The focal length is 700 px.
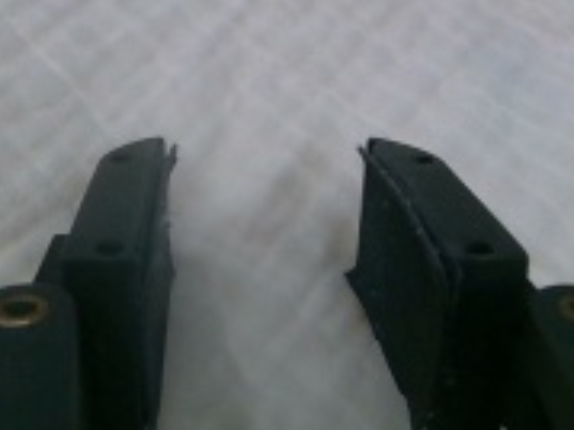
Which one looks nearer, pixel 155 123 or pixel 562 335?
pixel 562 335

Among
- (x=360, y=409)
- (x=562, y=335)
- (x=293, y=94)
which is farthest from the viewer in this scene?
(x=293, y=94)

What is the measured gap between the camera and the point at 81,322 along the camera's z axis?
7.0 centimetres

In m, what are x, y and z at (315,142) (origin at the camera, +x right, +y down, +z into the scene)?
(0.004, -0.012, 0.115)

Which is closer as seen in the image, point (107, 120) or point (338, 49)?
point (107, 120)

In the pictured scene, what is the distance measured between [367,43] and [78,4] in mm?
56

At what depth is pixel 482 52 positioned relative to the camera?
14.6 cm

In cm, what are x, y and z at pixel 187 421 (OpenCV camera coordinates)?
(-1.2, 2.5, 8.7)

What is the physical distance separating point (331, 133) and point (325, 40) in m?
0.025

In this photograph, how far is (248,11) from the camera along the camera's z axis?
0.131m

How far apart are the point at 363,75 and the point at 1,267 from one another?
0.244 ft

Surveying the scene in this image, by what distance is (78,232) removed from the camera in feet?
0.238

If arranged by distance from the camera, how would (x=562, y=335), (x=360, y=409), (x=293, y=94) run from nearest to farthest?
(x=562, y=335), (x=360, y=409), (x=293, y=94)

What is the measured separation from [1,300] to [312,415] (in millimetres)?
43

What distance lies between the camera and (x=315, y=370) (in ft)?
0.309

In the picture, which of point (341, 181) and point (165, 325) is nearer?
point (165, 325)

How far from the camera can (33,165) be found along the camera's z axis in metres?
0.094

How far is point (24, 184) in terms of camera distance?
93mm

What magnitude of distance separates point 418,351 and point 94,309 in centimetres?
3.7

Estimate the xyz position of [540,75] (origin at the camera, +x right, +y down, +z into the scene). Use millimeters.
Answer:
(51, -29, 146)

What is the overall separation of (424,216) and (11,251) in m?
0.052

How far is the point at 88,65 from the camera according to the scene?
4.31 inches

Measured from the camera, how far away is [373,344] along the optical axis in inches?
3.87
